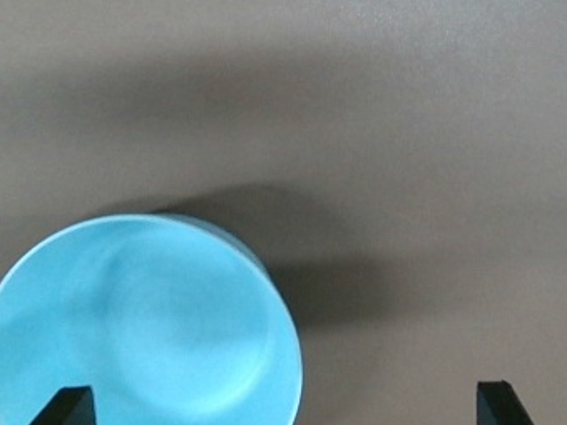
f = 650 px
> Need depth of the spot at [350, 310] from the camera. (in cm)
29cm from the camera.
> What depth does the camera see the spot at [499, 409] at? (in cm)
Looks like 13cm.
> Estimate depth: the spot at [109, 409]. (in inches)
Around 12in.
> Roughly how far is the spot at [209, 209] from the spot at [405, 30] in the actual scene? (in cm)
Roughly 11cm.
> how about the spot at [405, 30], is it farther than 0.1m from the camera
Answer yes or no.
Yes.
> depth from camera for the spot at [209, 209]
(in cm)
It's about 28cm away.
